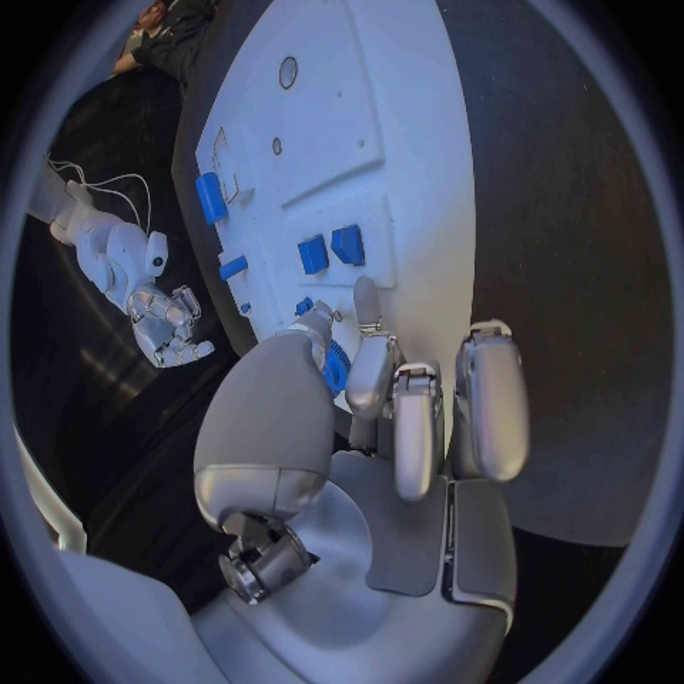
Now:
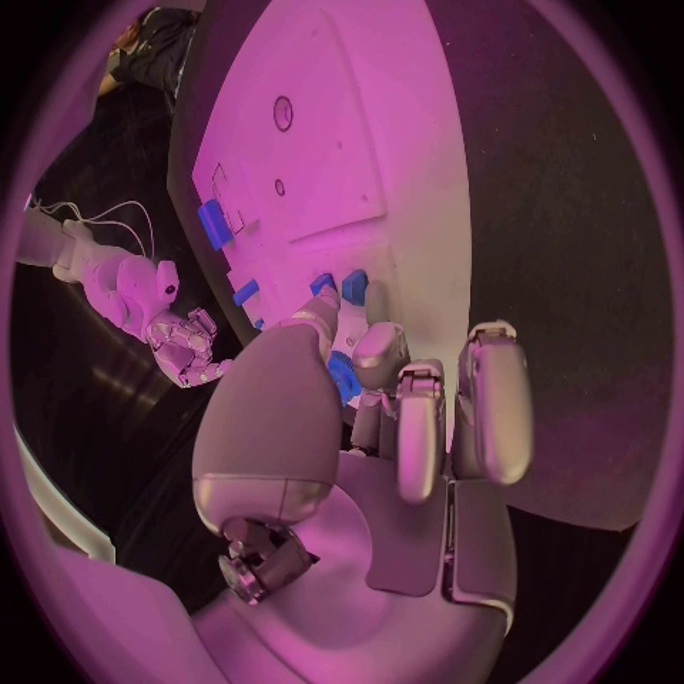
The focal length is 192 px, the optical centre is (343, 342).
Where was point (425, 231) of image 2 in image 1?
[425, 176]
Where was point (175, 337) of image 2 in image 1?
[155, 307]
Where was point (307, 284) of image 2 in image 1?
[297, 251]
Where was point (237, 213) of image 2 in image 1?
[232, 177]
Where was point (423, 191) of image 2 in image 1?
[424, 134]
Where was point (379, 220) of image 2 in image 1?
[377, 168]
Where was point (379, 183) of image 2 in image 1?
[378, 128]
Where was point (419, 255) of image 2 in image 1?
[419, 204]
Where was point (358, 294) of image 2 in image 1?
[349, 252]
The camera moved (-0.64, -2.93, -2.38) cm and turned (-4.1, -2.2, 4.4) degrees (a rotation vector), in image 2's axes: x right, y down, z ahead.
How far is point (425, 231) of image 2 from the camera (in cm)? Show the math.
In image 1: (425, 176)
Lens distortion: too large to triangulate
Estimated depth ~ 10.1 cm
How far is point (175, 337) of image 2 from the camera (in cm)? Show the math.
In image 1: (155, 307)
Lens distortion: too large to triangulate
Estimated depth ~ 21.3 cm
